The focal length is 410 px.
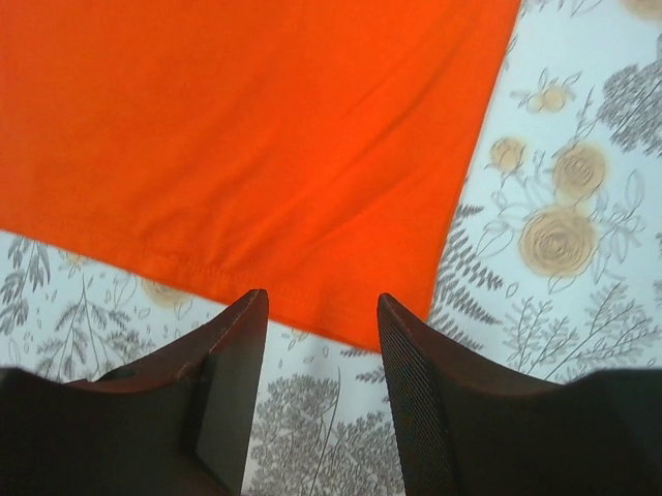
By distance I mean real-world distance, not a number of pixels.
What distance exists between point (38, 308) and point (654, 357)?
389 mm

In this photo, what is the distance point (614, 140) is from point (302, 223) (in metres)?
0.180

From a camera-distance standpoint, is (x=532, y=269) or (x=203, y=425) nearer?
(x=203, y=425)

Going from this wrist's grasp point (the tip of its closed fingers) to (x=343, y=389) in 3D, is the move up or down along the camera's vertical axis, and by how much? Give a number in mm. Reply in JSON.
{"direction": "down", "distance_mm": 67}

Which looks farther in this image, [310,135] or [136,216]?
[136,216]

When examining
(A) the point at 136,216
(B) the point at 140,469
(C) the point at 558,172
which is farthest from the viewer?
(A) the point at 136,216

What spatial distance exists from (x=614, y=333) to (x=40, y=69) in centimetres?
39.5

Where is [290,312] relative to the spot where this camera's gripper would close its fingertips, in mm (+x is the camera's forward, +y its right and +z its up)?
(103, -19, -20)

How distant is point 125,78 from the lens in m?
0.260

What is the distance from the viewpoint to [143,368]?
7.8 centimetres

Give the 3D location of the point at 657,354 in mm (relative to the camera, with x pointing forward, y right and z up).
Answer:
(222, 186, -57)

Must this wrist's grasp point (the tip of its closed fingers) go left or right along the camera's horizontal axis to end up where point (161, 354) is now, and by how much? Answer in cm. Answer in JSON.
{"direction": "left", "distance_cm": 3.3}

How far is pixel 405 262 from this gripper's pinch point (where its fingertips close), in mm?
104

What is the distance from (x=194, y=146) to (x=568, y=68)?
221mm

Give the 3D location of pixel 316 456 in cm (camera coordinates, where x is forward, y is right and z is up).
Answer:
(25.7, -0.4, -13.0)

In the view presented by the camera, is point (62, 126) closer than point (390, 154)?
No

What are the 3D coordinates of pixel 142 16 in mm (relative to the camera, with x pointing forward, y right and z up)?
(255, -115, 150)

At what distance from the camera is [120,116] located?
26.2 centimetres

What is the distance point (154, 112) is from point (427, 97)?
0.557 ft

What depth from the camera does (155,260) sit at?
0.265 meters

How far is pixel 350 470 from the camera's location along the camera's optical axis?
10.01 inches

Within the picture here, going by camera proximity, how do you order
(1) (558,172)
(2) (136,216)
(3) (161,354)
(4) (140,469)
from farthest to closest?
1. (2) (136,216)
2. (1) (558,172)
3. (3) (161,354)
4. (4) (140,469)

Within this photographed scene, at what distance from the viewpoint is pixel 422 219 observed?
0.775ft

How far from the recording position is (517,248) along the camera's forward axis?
0.757 feet

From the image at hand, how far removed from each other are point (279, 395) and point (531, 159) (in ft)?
0.677

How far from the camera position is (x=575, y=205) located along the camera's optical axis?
22.4 cm

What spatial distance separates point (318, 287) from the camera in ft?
0.816
